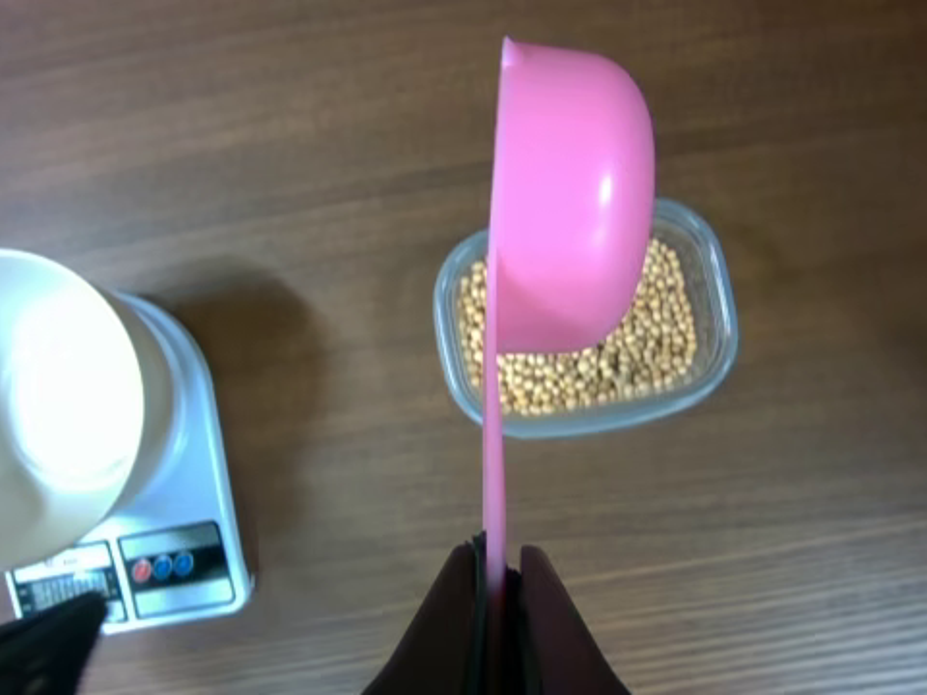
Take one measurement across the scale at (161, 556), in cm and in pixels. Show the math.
Physical size ≈ 17.7 cm
Opposite edges: (109, 632), (210, 377)
Apparent size = √((210 - 109)² + (632 - 377)²) = 274 px
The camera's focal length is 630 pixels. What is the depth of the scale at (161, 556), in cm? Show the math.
Distance = focal length × physical size / apparent size = 630 × 17.7 / 274 = 40.7 cm
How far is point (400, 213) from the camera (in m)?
0.42
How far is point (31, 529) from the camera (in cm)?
35.8
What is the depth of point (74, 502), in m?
0.38
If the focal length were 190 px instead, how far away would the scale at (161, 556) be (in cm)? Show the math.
Distance = focal length × physical size / apparent size = 190 × 17.7 / 274 = 12.3 cm
